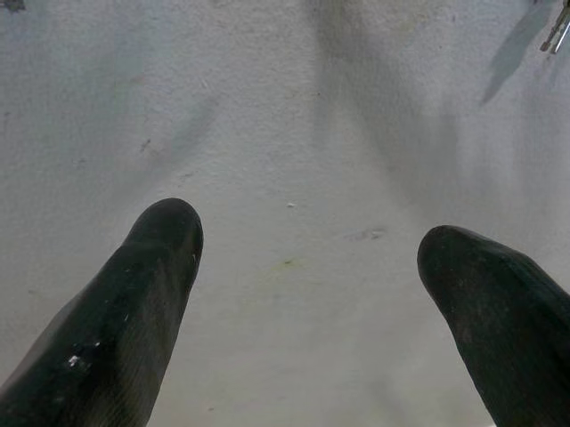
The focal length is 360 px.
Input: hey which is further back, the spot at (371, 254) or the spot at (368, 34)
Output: The spot at (371, 254) is the more distant one.
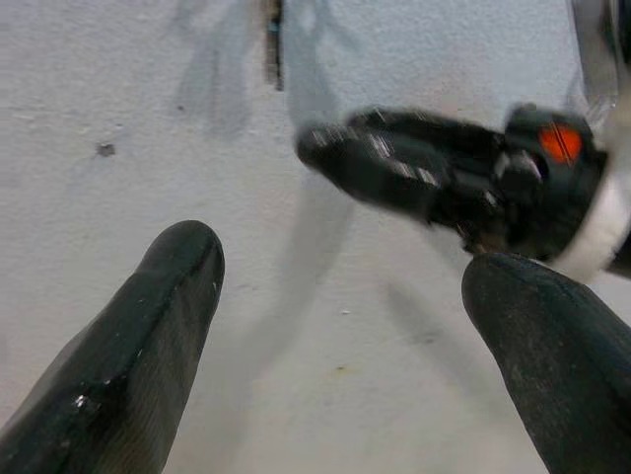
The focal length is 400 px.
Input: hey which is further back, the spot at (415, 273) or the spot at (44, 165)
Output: The spot at (415, 273) is the more distant one.
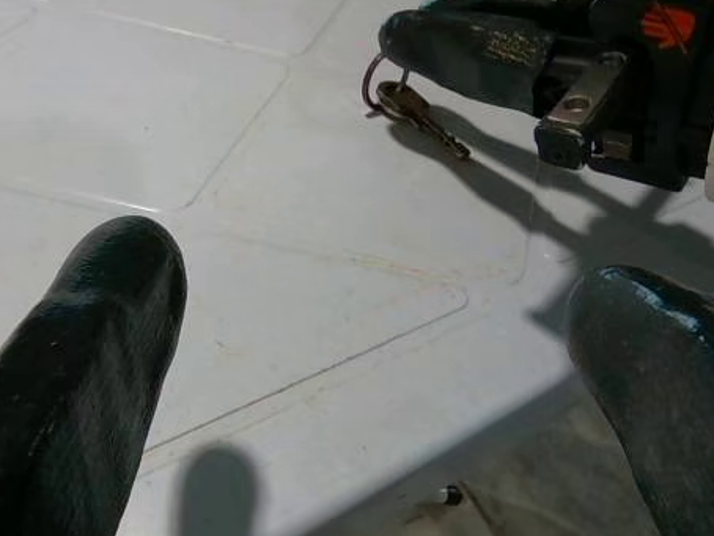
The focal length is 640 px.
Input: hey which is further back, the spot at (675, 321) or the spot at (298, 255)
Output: The spot at (298, 255) is the more distant one.
